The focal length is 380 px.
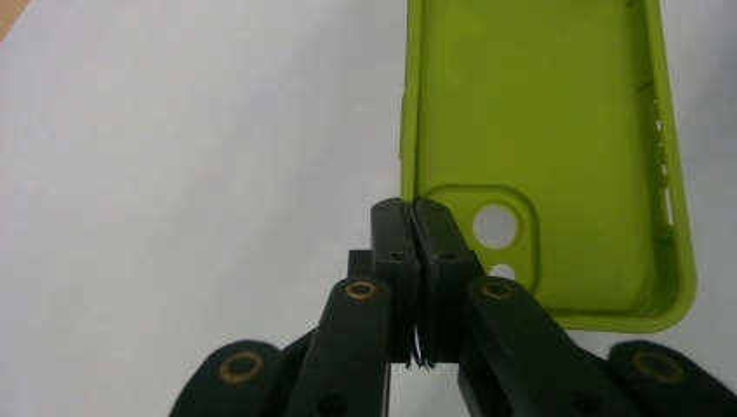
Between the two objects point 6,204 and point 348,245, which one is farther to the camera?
point 6,204

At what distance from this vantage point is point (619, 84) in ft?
0.352

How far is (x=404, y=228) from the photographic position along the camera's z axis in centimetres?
8.9

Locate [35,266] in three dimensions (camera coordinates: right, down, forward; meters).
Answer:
(-0.213, 0.037, 0.239)

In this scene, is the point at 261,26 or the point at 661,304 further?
the point at 261,26

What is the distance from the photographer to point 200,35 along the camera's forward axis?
0.246 metres

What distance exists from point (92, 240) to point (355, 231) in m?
0.168

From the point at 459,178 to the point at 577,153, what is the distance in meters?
0.033

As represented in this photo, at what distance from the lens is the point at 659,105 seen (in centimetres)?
9.6

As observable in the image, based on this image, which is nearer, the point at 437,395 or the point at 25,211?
the point at 437,395

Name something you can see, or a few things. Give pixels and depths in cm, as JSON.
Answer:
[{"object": "case", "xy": [539, 148], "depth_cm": 10.7}]

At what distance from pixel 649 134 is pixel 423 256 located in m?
0.073

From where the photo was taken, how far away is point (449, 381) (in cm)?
18.5

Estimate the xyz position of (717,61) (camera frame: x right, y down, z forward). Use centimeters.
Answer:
(17.3, -7.3, 18.7)

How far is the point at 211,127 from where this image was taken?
0.764ft

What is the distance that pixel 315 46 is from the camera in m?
0.229

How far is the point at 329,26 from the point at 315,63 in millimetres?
25

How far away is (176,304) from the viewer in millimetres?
218
